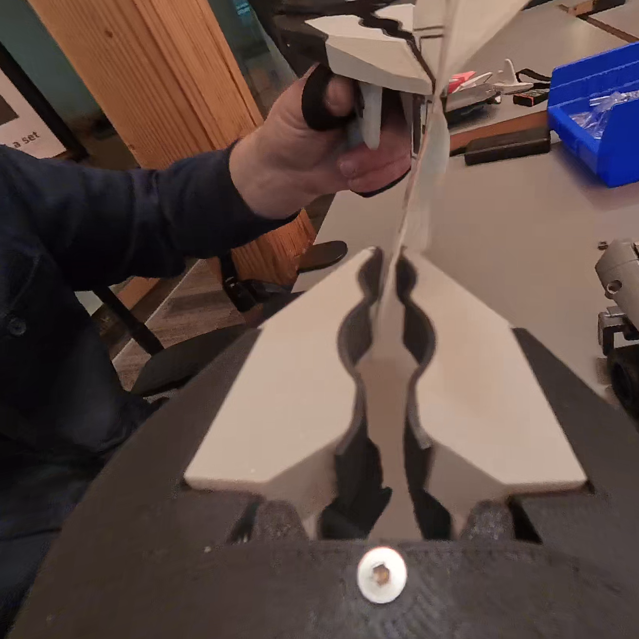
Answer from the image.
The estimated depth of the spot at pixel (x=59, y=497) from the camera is 34.1 centimetres.
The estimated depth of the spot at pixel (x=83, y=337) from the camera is 41.4 centimetres.
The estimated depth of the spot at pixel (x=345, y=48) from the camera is 18.0 centimetres.
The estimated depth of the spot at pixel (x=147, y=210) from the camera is 47.5 centimetres.
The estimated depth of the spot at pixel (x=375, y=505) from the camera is 29.4 centimetres.
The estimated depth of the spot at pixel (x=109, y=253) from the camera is 47.2 centimetres.
